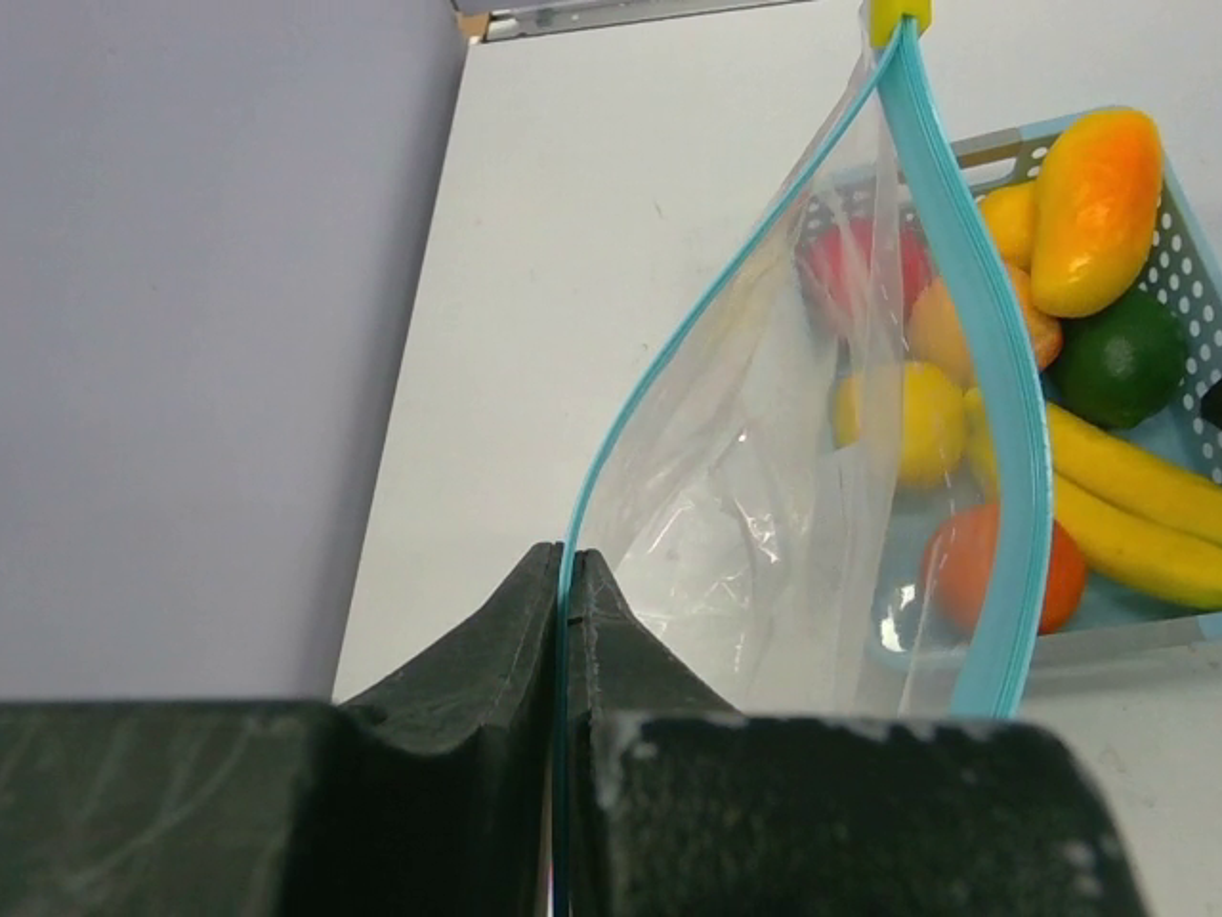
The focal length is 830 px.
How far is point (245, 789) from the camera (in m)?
0.03
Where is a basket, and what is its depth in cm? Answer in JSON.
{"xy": [1123, 621], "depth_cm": 42.8}
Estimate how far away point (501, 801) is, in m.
0.07
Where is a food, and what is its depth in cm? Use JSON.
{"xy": [1100, 180], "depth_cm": 41.6}
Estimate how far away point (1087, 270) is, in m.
0.42
